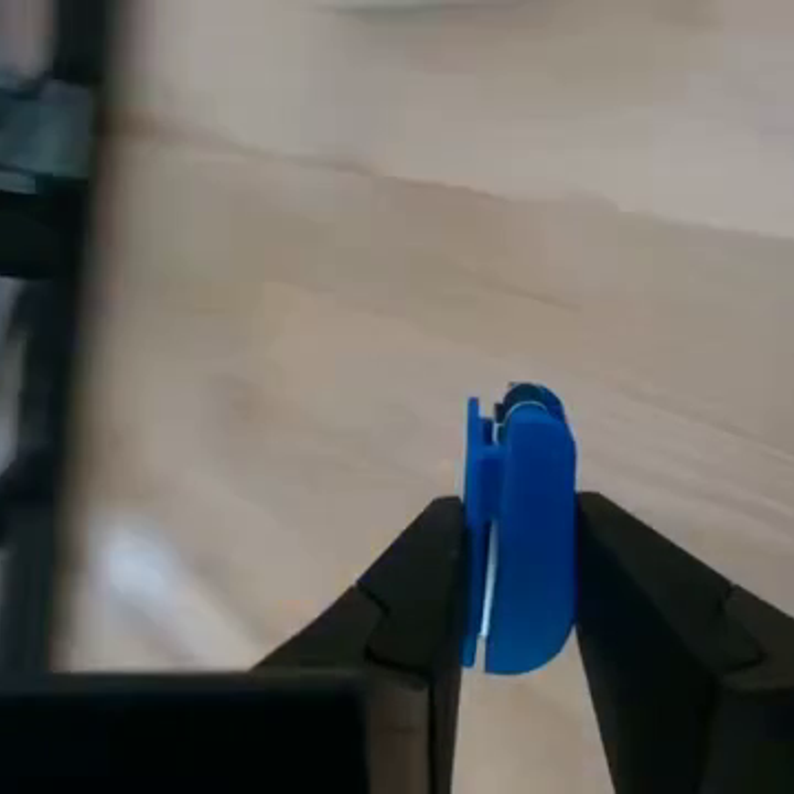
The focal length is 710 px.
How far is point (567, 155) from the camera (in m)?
0.203
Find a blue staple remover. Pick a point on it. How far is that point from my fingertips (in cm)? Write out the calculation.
Where the fingertips would meet: at (512, 520), depth ≈ 10.9 cm
Blue staple remover: at (519, 477), depth ≈ 9.1 cm
Forward = object depth - fingertip depth = 9.1 - 10.9 = -1.8 cm
Right of the fingertips ≈ -0.1 cm
Down from the fingertips ≈ -0.9 cm
Total distance = √(forward² + right² + down²) = √((-1.8)² + (-0.1)² + (-0.9)²) = 2.0 cm
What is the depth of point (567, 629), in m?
0.093
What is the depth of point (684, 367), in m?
0.182
